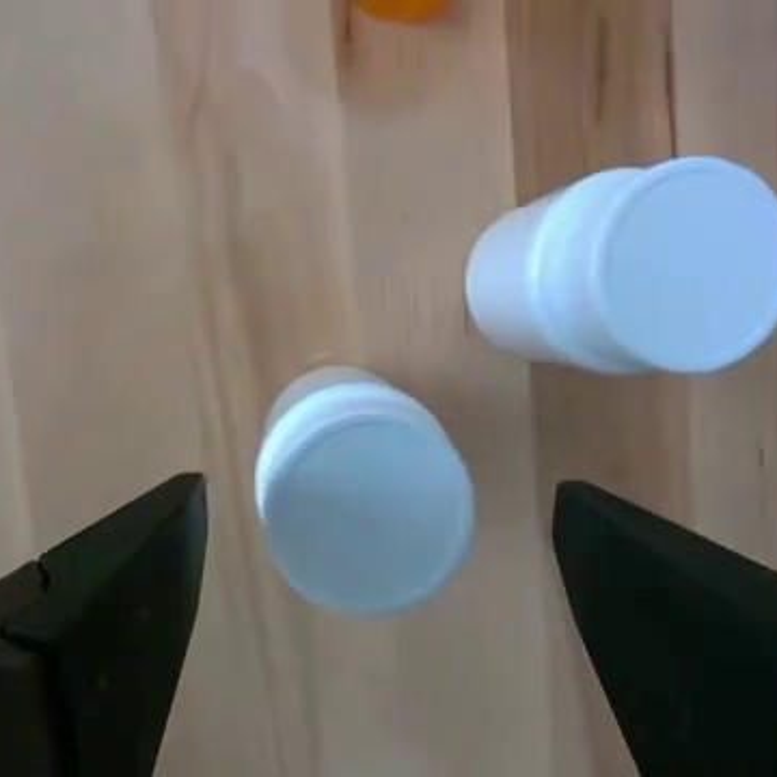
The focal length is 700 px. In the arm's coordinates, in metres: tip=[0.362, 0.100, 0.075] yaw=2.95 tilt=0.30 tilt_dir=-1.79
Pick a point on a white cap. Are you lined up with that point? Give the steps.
White cap: pixel (363, 486)
Going straight down, the gripper lands at: (390, 510)
Gap right in the image ≈ -0.005 m
Gap up in the image ≈ 0.004 m
Image right, in the arm's axes = (cos(yaw), sin(yaw)) = (cos(2.95), sin(2.95)) = (-0.982, 0.190)
Image up, in the arm's axes = (-sin(yaw), cos(yaw)) = (-0.190, -0.982)
Move = gap right × image right + gap up × image up = -0.005 × (-0.982, 0.190) + 0.004 × (-0.190, -0.982) = (0.004, -0.005) m
Target = tip + move = (0.362, 0.100) + (0.004, -0.005) = (0.366, 0.095) m
Length of the move = √(0.004² + (-0.005)²) = 0.006 m
Lined up (within 0.02 m)? 0.006 < 0.02, so yes
